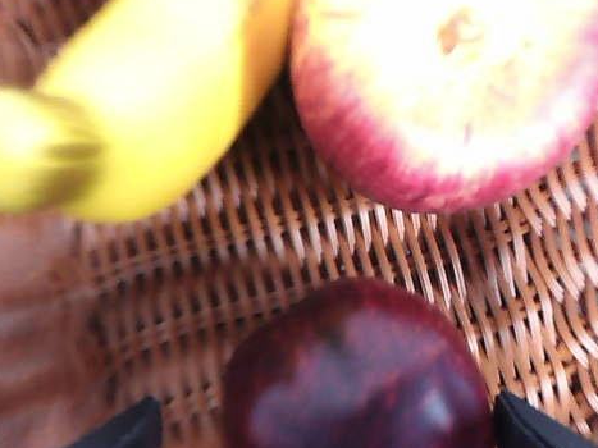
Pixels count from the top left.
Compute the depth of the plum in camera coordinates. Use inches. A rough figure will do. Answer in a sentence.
The camera is separated from the plum by 4 inches.
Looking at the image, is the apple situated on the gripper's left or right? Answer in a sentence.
Measured against the claw, the apple lies right.
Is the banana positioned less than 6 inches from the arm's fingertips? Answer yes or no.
Yes.
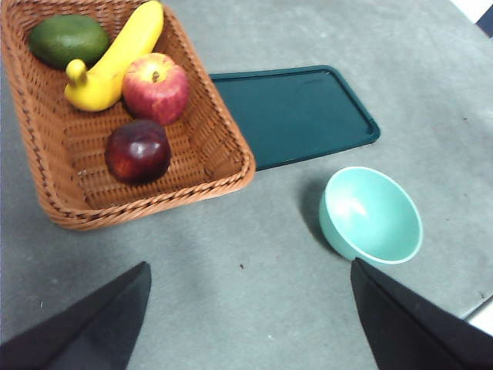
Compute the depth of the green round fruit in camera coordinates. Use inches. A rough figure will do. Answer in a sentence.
The camera is separated from the green round fruit by 15 inches.
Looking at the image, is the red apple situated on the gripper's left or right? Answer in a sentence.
Measured against the claw, the red apple lies left.
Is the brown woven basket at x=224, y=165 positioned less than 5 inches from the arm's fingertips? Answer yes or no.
No.
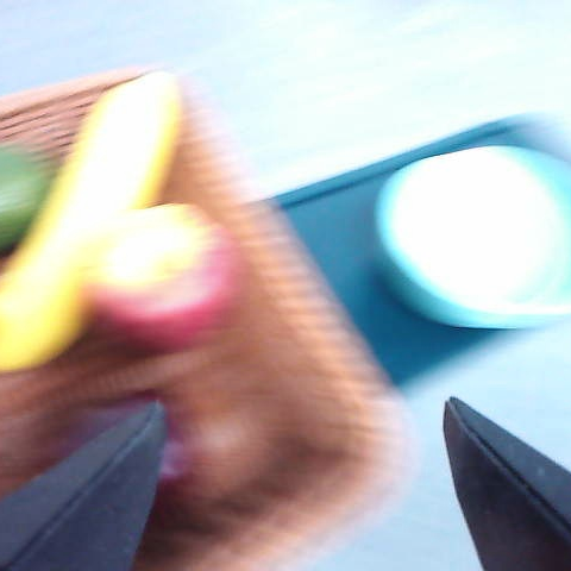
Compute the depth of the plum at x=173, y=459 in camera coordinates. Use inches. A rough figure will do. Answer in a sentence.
The camera is separated from the plum at x=173, y=459 by 9 inches.
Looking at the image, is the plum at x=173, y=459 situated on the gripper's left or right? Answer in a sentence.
Measured against the claw, the plum at x=173, y=459 lies left.
